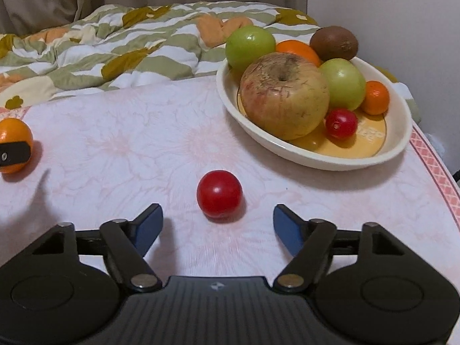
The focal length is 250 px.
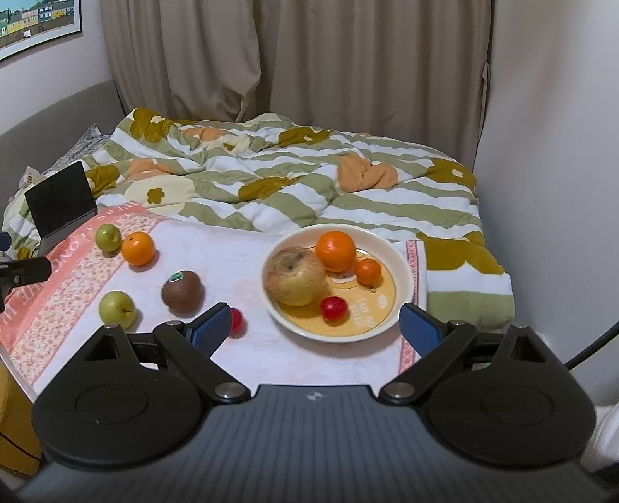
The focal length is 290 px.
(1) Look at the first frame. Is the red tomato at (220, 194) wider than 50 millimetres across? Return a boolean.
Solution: False
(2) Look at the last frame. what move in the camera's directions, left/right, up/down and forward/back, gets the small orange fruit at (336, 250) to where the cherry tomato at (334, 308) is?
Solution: Left 6 millimetres, down 66 millimetres, back 53 millimetres.
